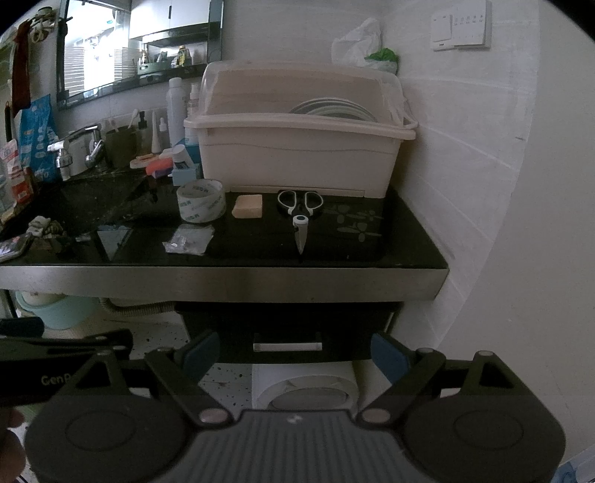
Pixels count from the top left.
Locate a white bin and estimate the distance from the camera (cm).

<303, 386>, 68.9 cm

